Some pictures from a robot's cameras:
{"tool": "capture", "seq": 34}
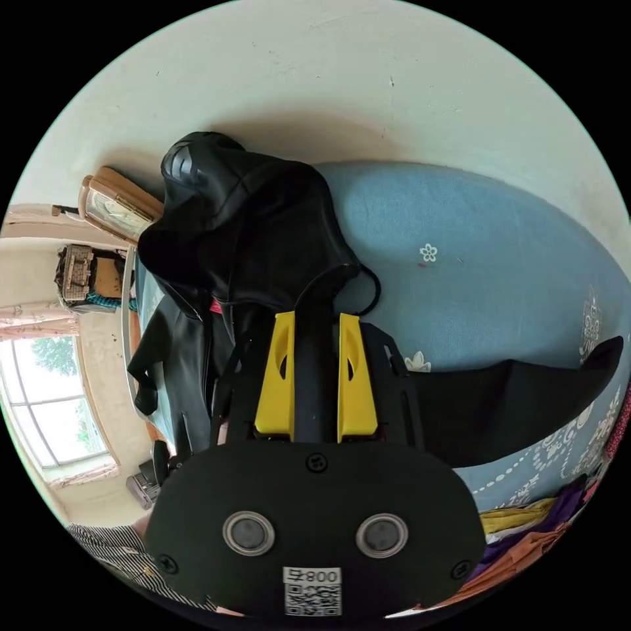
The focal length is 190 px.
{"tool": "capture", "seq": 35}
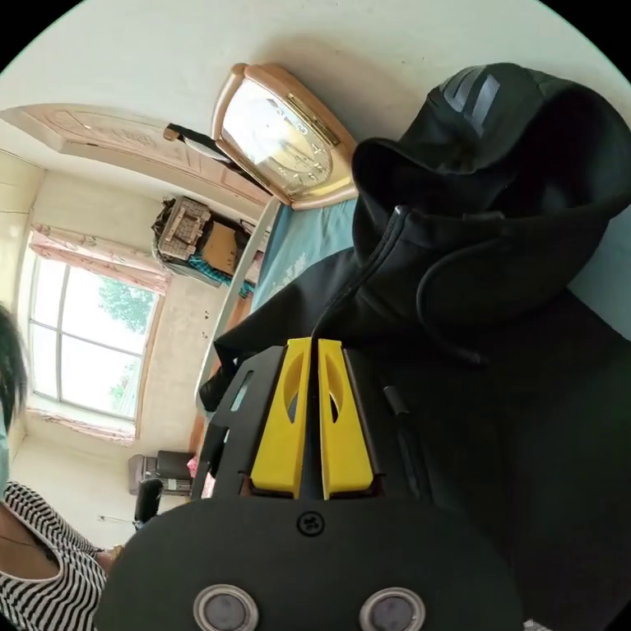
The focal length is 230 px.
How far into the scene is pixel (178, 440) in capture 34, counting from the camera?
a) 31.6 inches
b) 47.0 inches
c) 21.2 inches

c

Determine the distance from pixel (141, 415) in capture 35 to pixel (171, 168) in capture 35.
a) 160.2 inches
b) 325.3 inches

a

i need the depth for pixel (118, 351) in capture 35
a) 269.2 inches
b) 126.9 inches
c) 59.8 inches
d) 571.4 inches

b

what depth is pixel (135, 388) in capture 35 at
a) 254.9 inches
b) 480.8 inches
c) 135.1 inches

c

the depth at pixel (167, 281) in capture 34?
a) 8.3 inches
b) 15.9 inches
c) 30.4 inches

b

